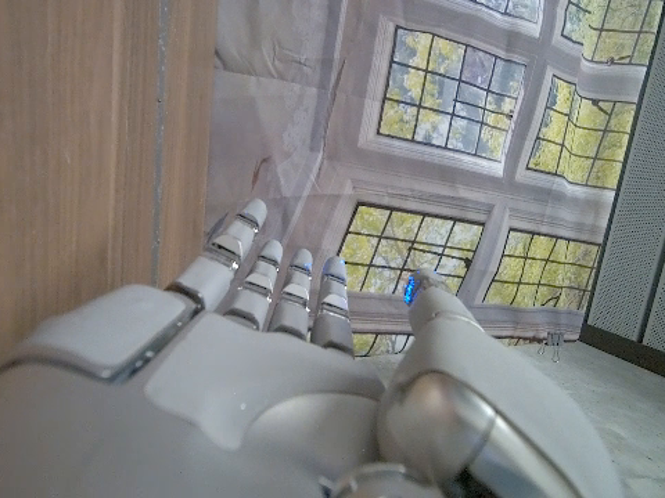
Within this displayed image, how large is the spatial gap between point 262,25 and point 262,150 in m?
0.180

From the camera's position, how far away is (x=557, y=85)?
64.8cm

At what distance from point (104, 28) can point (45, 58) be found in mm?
61

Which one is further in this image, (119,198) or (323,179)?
(323,179)

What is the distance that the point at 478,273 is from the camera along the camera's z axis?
2.218ft

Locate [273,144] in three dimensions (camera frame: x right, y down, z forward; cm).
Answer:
(-10.3, -16.5, 52.7)

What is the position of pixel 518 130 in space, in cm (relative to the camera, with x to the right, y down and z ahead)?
(36.2, -21.3, 64.1)

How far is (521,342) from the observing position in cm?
76.2

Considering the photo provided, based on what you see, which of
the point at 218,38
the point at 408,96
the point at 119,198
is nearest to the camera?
the point at 119,198

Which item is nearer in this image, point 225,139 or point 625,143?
point 225,139

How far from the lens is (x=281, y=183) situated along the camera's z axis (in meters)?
0.537

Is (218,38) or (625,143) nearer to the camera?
(218,38)

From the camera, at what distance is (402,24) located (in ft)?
1.780

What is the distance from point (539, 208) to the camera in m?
0.697

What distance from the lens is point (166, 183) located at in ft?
0.970

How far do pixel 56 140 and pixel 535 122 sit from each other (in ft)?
2.487

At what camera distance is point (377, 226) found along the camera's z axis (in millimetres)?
596

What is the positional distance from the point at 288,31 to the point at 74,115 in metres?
0.458

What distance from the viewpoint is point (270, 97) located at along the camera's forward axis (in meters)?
0.519

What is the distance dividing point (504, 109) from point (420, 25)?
0.221 meters

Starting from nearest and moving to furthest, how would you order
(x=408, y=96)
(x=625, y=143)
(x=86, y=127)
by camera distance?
(x=86, y=127) → (x=408, y=96) → (x=625, y=143)

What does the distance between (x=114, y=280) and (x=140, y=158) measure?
8.9cm

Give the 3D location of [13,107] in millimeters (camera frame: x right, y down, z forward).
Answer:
(-120, -49, 108)
